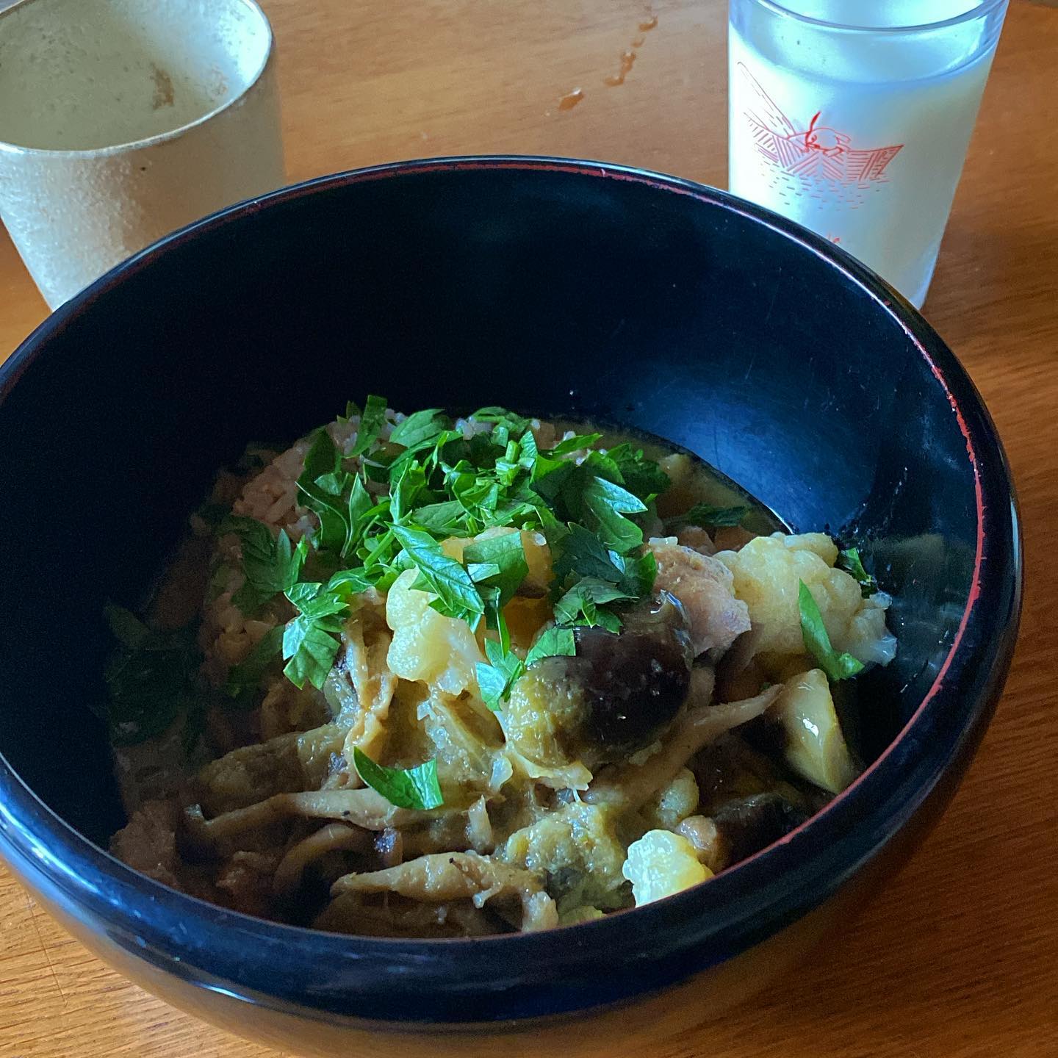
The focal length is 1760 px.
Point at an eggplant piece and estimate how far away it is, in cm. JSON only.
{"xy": [604, 690], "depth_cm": 30.0}
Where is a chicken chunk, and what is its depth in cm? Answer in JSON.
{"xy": [701, 595], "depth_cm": 32.0}
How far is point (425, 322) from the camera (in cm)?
39.3
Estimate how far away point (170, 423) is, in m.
0.371
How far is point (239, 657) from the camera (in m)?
0.348
